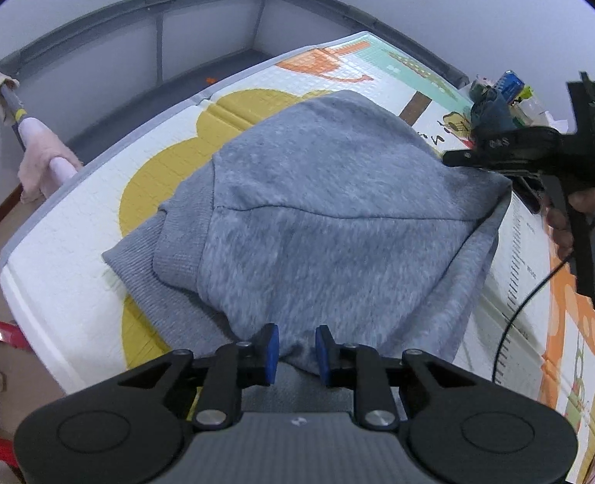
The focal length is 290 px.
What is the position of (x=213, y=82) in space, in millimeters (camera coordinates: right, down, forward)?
(-468, -900, 1408)

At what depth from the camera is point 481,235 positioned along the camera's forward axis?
0.23 metres

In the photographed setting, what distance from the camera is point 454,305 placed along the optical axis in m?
0.18

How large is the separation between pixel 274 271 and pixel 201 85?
159.4 centimetres

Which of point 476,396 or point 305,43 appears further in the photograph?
point 305,43

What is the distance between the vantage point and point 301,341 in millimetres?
149

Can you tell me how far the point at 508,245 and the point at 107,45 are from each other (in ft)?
4.81

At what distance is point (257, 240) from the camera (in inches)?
6.26

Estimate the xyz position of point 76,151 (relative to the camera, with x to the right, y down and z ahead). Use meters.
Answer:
(-1.002, -0.429, 0.987)

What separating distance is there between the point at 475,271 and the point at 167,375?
223mm

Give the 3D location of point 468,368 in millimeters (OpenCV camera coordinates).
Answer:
(171, 123, 232)

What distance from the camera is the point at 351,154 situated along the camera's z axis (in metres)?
0.23

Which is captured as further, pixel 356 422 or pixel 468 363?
pixel 468 363

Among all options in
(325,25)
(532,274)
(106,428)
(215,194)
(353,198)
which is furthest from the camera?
(325,25)

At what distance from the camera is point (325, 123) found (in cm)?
25.8

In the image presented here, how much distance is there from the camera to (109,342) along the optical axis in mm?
162

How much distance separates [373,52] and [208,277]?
66.2 cm

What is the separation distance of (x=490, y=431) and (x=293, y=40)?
1939 mm

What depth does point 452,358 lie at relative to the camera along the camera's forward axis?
0.18 meters

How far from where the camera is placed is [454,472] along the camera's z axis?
1.36 inches

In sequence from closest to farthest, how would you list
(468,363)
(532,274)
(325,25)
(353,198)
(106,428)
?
(106,428), (353,198), (468,363), (532,274), (325,25)

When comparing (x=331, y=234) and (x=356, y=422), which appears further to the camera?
(x=331, y=234)

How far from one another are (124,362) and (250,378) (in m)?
0.13
